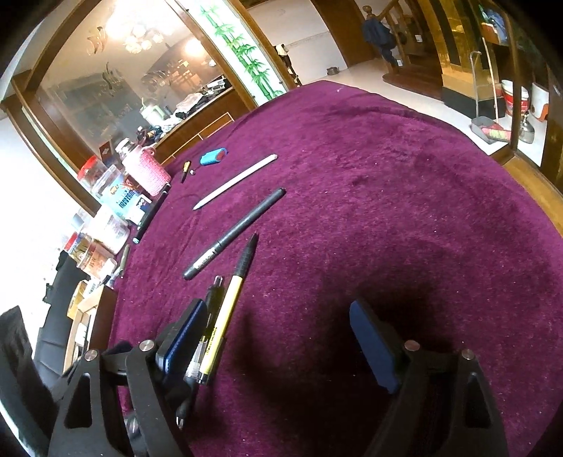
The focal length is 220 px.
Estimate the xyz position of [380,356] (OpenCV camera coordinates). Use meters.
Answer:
(0.040, 0.045, 0.069)

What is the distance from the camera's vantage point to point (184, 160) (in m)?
0.569

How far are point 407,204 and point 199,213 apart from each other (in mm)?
266

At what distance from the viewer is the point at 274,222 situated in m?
0.202

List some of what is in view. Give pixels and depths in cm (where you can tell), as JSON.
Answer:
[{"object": "bamboo-painted panel", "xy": [246, 53]}, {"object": "lit chandelier", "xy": [141, 39]}, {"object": "counter", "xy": [387, 183], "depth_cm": 16.0}, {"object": "wood-framed glass partition", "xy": [116, 81]}, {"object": "yellow pen", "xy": [225, 316], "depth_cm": 15.5}]

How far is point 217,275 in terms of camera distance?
7.76 inches

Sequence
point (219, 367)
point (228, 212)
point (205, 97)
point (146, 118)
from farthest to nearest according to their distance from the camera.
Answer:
point (146, 118), point (205, 97), point (228, 212), point (219, 367)

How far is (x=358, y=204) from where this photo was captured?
164 millimetres

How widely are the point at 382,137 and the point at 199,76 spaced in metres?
1.262

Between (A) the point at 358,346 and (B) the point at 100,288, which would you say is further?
(B) the point at 100,288

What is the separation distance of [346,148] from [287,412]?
248 millimetres

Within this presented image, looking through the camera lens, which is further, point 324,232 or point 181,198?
point 181,198

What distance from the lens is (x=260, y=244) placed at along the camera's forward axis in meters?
0.194

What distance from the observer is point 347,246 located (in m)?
0.146

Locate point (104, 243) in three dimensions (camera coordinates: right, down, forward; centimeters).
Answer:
(-42.5, 0.3, 40.3)

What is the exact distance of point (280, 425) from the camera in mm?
92

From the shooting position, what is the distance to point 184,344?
0.078 metres

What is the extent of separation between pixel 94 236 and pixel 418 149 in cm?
62.1
